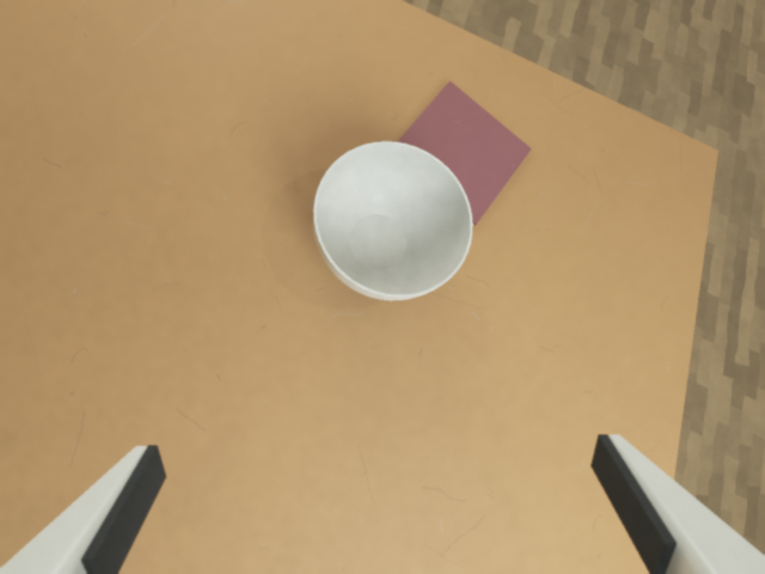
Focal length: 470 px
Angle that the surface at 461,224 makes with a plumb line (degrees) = 6 degrees
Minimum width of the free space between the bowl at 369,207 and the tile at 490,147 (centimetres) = 2.2 centimeters
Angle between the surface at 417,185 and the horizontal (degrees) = 61 degrees
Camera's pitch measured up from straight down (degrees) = 17 degrees
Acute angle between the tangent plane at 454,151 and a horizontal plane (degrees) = 0 degrees
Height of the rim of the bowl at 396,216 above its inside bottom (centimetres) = 4.4 centimeters
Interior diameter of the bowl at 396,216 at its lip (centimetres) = 8.4 centimeters
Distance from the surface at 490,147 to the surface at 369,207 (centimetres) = 10.0 centimeters
